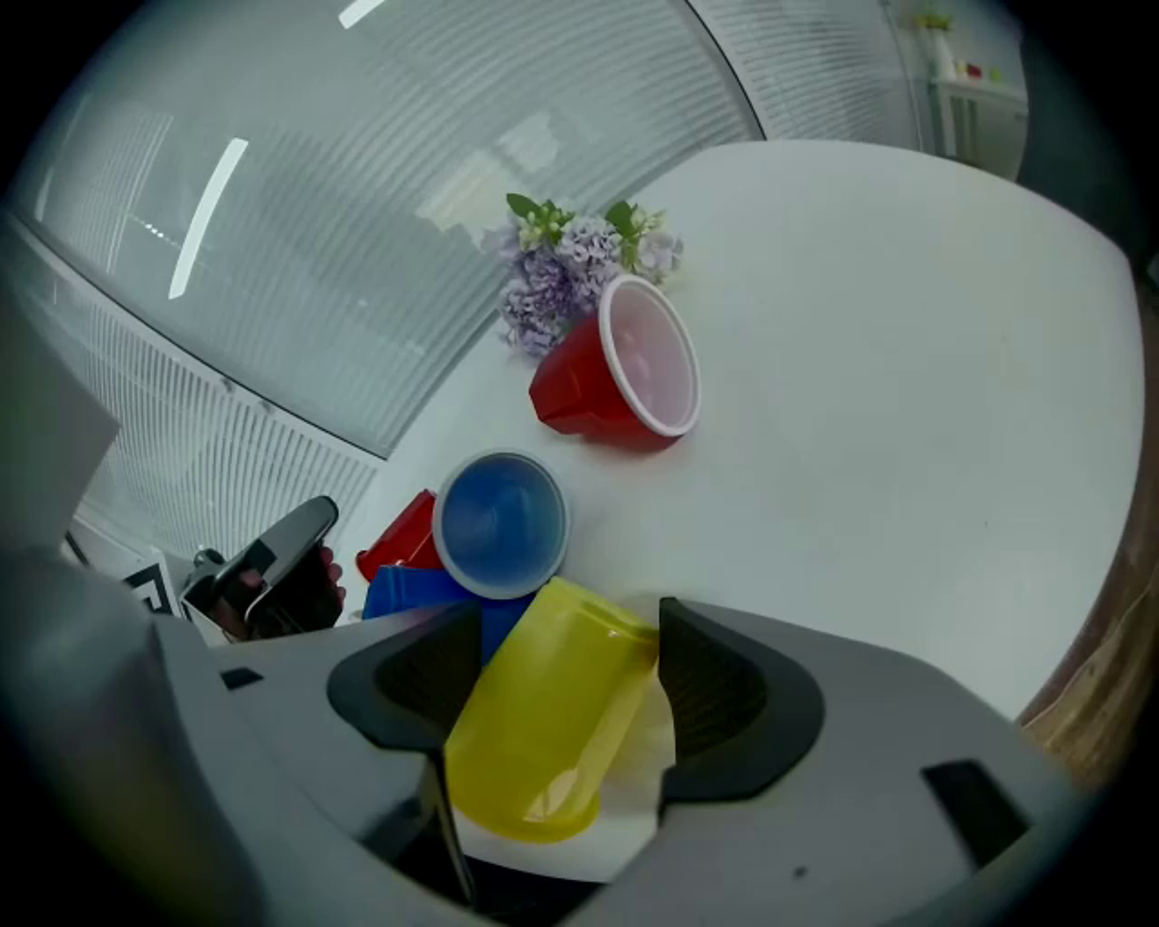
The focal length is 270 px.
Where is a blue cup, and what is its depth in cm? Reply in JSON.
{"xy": [500, 522], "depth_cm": 15.0}
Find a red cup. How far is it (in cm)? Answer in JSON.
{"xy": [622, 381], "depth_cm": 9.6}
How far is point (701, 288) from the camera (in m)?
0.17
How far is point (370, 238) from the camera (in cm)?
28.5
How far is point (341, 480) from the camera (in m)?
0.53
